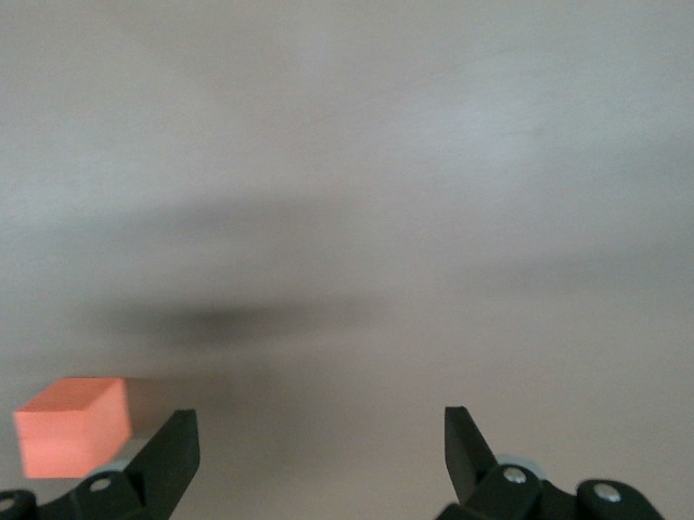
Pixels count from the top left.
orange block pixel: (72, 440)
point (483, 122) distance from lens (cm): 35
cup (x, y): not in the image
